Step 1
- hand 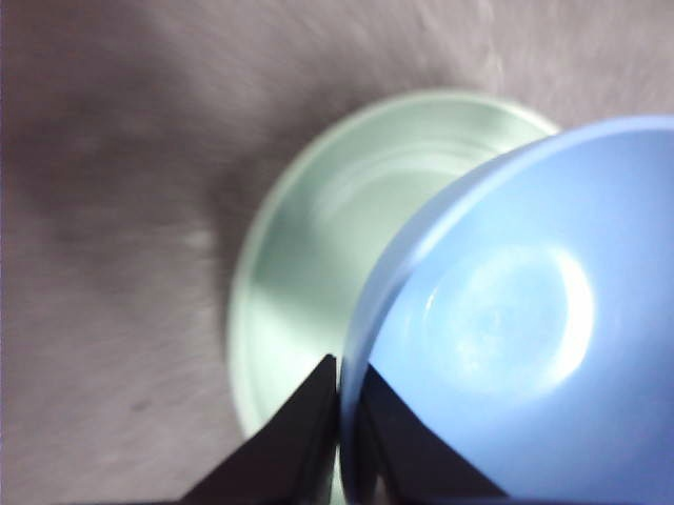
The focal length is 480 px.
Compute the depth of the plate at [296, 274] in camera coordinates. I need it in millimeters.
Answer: 203 mm
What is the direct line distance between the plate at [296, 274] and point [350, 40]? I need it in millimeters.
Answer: 113 mm
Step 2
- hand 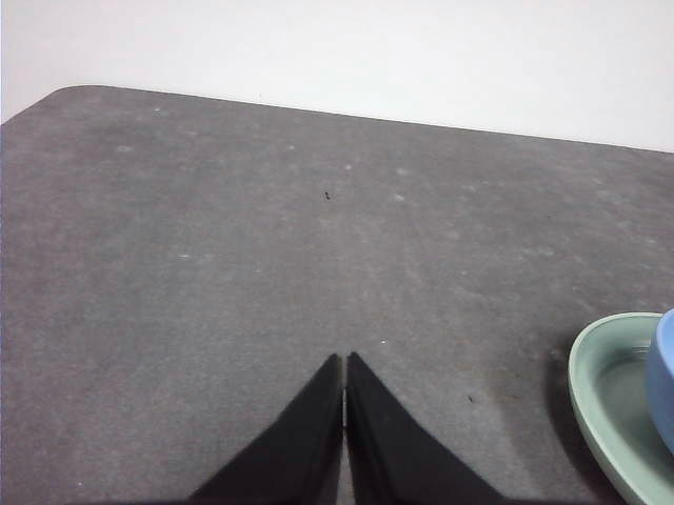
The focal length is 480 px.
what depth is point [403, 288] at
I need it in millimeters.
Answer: 363 mm
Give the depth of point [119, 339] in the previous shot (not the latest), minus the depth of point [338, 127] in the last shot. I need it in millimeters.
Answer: -467 mm
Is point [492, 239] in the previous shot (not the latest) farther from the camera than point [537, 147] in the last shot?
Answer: No
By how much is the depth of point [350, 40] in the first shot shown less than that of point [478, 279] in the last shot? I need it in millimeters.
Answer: 165 mm
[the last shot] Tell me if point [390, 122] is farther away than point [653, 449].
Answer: Yes
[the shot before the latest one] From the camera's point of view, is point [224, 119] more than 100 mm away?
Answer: Yes
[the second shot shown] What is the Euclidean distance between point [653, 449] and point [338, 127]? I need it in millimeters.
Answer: 514 mm
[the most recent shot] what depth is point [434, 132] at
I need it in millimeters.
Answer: 699 mm
